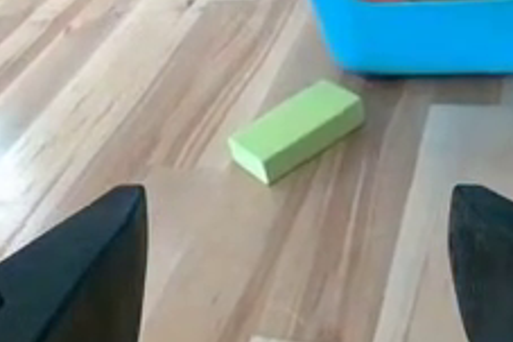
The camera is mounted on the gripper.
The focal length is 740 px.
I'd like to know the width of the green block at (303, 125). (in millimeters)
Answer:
29 millimeters
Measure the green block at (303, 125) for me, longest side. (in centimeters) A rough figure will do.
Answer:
6 centimeters
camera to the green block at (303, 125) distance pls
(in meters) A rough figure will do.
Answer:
0.34 meters
